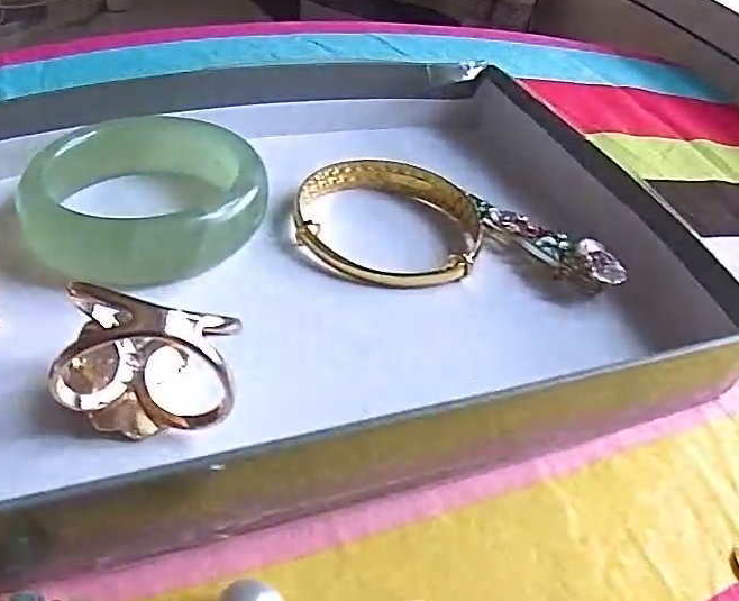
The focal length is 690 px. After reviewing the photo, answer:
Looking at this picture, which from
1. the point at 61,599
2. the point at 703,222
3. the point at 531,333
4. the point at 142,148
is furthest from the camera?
the point at 703,222

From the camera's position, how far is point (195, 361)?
0.165 m

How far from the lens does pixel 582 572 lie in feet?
0.472

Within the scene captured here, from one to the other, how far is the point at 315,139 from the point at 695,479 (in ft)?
0.603

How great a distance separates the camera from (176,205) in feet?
0.730

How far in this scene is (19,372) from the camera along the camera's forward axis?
0.156m

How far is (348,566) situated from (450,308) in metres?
0.089

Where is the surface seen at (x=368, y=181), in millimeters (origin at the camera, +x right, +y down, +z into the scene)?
(0, -42, 244)

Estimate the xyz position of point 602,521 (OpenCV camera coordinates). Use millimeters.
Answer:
(58, 51, 156)

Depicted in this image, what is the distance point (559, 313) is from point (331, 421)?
87 mm

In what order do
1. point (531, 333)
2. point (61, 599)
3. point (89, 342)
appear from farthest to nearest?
point (531, 333)
point (89, 342)
point (61, 599)

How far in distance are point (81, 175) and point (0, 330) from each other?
74 millimetres

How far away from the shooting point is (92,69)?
1.033 feet

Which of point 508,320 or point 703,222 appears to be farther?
point 703,222

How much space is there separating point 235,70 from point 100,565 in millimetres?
189

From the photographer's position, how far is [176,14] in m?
0.835

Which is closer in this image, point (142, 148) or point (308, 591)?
point (308, 591)

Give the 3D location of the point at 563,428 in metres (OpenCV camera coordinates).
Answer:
(0.047, 0.029, 0.161)

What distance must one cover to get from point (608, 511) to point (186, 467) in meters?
0.105

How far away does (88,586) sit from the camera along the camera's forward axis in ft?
0.396

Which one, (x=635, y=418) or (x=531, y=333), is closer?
(x=635, y=418)

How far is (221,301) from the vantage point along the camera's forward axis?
0.188 metres

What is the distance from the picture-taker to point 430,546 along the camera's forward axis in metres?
0.143
